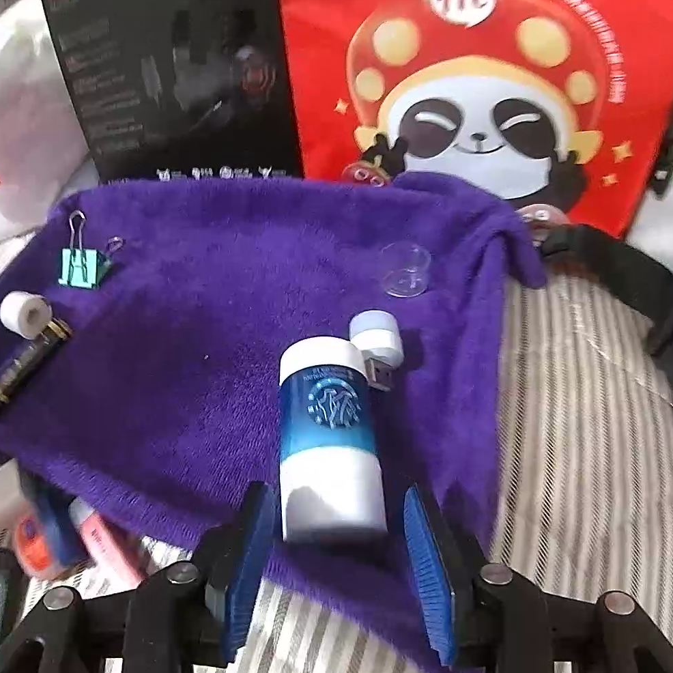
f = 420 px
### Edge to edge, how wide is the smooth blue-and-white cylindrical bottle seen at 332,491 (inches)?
1.3 inches

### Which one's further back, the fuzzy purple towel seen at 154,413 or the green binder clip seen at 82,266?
the green binder clip

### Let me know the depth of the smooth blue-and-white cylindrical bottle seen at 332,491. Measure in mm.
130 millimetres

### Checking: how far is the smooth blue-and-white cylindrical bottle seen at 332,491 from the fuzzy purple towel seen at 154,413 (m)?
0.109 metres

